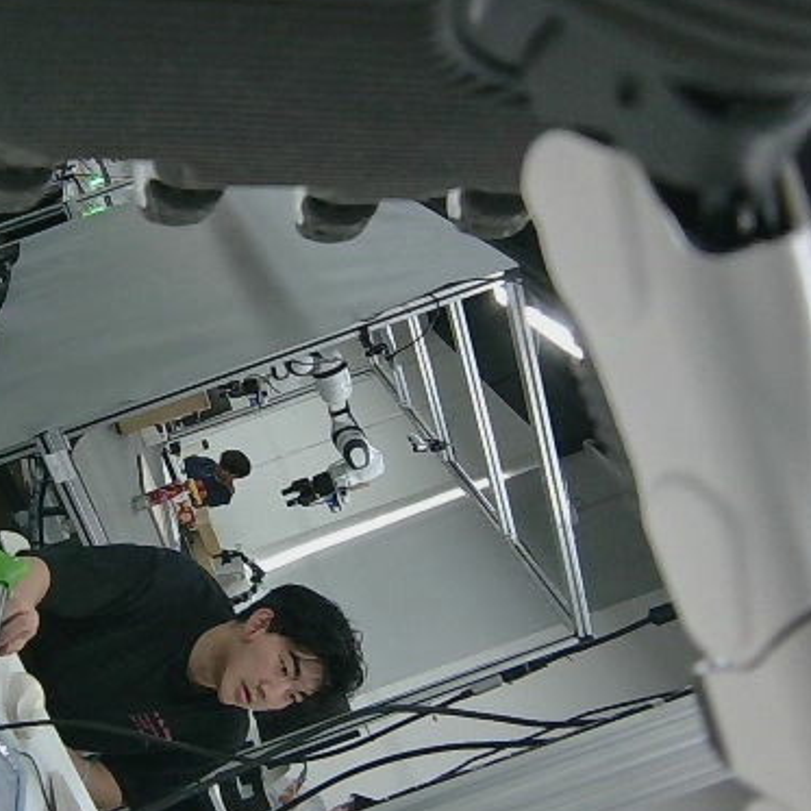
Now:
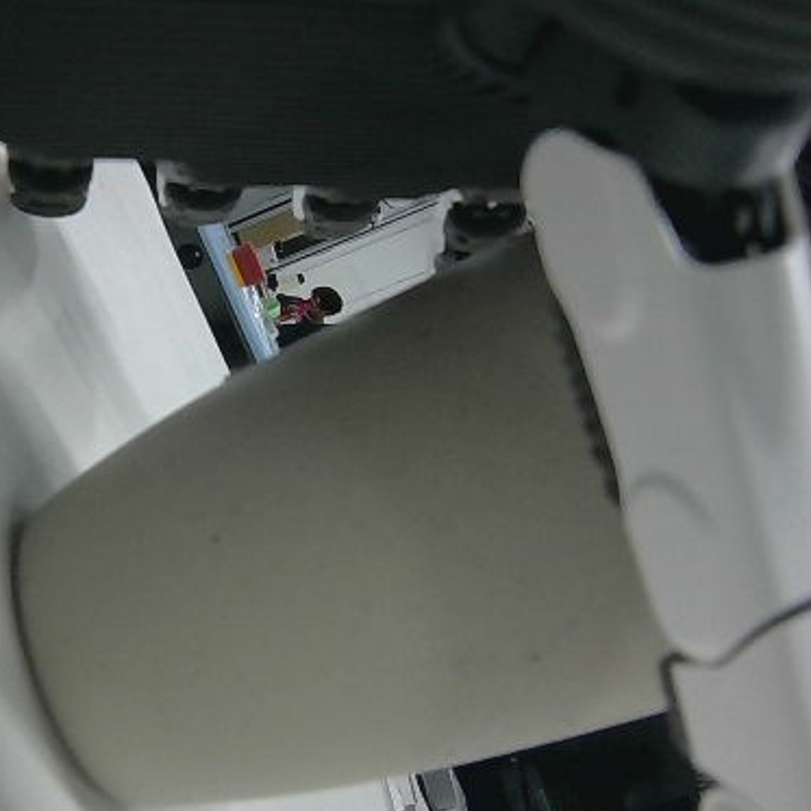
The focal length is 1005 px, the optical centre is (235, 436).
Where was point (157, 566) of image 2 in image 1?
out of view
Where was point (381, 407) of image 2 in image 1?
out of view
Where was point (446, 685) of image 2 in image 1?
out of view
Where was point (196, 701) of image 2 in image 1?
out of view
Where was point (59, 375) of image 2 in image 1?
out of view
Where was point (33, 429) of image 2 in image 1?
out of view
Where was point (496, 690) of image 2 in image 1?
out of view
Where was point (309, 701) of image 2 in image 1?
out of view
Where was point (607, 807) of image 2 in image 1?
out of view
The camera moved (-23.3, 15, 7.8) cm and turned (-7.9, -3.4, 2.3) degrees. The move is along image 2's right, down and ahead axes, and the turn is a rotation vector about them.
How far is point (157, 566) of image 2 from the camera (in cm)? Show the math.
In image 1: out of view, so can't triangulate
Depth by eye: about 13.1 cm
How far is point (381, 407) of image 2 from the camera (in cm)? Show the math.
In image 1: out of view, so can't triangulate
Depth by eye: about 12.1 cm
